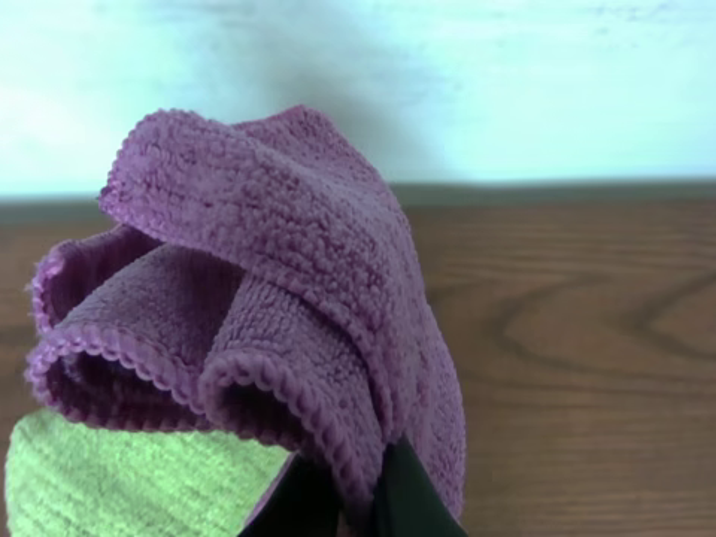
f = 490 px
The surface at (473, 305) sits 14.3 inches from the camera.
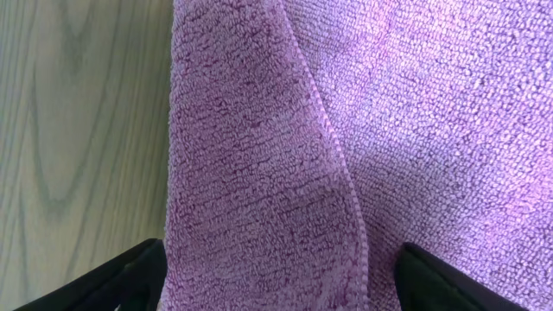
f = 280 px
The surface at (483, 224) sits 3.5 inches from the camera.
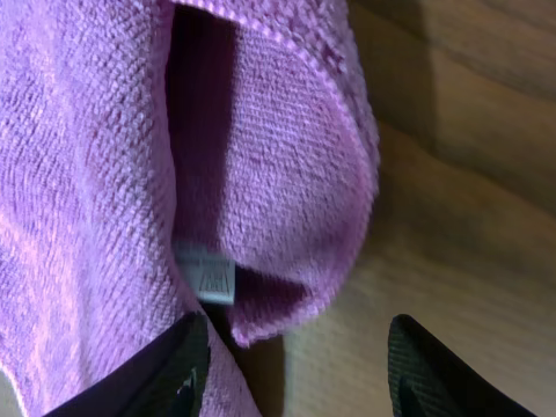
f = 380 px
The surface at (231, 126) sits 4.3 inches from the camera.
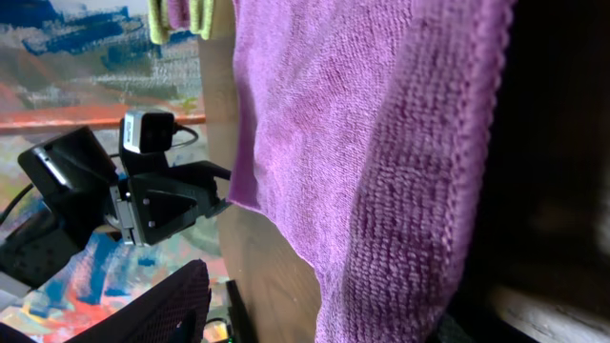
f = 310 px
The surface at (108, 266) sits 45.6 inches from the camera.
